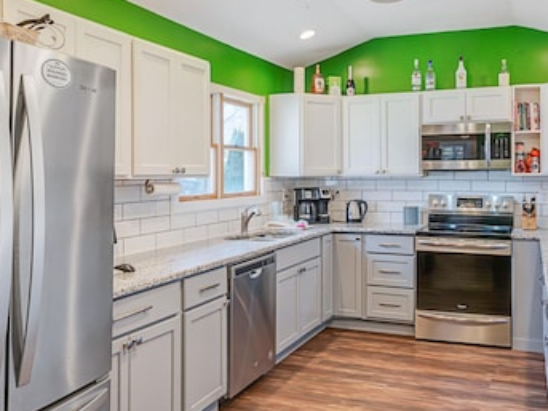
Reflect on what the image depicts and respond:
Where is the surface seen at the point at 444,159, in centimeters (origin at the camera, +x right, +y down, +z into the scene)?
(152, -41, 471)

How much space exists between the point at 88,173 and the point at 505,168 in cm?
365

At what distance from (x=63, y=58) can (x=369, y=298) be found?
354cm

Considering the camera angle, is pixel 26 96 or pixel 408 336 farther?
pixel 408 336

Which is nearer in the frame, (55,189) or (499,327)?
(55,189)

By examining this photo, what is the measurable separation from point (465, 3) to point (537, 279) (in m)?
2.21

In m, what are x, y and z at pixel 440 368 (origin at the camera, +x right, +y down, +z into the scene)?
(1.19, 1.15, 3.84)

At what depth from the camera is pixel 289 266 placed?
13.3 ft

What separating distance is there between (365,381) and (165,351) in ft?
5.00

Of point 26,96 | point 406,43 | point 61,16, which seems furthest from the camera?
point 406,43

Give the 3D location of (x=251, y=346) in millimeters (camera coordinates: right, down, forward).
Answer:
(-126, 875, 3530)

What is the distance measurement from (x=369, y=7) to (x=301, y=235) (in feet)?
6.24

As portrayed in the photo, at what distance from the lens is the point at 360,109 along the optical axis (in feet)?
16.5

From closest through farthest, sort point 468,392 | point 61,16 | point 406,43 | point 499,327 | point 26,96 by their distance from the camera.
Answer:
point 26,96 → point 61,16 → point 468,392 → point 499,327 → point 406,43

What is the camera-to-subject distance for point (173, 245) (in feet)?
12.6

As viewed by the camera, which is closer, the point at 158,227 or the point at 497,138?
the point at 158,227

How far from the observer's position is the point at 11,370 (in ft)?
5.45

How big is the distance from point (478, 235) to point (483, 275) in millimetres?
326

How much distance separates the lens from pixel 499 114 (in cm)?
448

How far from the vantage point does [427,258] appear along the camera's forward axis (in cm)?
442

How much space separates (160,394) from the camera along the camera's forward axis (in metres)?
2.76

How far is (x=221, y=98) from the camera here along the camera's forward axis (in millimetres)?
4451

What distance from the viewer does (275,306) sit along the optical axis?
12.6 ft
